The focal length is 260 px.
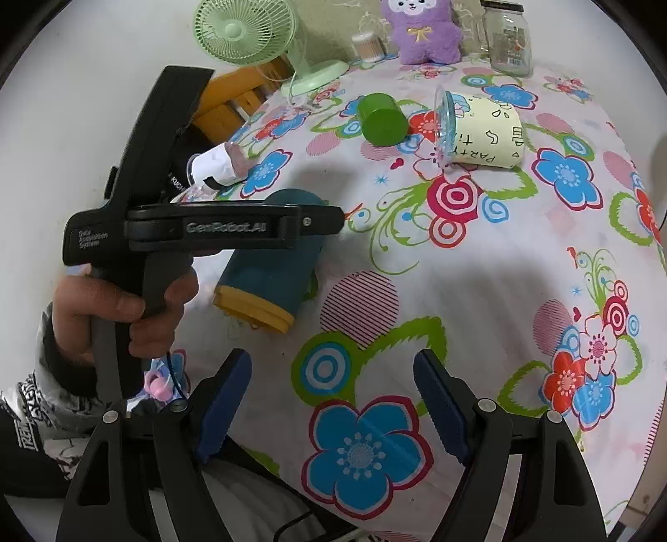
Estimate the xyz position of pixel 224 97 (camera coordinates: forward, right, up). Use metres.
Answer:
(0.679, -0.370, 0.603)

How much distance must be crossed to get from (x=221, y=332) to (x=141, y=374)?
0.103m

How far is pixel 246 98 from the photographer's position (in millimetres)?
670

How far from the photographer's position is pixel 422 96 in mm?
286

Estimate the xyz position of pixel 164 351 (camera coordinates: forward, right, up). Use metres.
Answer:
(0.138, -0.113, -0.052)

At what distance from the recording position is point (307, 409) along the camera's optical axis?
0.161m

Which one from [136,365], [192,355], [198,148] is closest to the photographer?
[136,365]

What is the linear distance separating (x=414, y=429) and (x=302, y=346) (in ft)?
0.330

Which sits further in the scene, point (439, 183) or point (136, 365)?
point (439, 183)

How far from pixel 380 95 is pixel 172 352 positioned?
372 mm

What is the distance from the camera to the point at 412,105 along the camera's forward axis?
11.15 inches

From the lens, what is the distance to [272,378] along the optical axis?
7.23 inches

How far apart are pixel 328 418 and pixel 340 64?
25.25 inches

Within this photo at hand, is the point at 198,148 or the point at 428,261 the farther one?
the point at 198,148

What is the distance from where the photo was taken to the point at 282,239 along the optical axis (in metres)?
0.118

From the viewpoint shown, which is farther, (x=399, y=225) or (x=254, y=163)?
(x=254, y=163)

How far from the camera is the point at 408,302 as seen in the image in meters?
0.170

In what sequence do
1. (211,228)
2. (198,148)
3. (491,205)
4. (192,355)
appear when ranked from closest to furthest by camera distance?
1. (211,228)
2. (491,205)
3. (192,355)
4. (198,148)

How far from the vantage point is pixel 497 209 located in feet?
0.562

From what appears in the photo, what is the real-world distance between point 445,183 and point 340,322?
149 mm

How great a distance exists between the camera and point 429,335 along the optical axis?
15.4 cm

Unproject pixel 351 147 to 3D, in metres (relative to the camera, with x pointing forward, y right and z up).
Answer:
(0.280, 0.021, 0.146)

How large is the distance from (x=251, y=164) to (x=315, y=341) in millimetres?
310
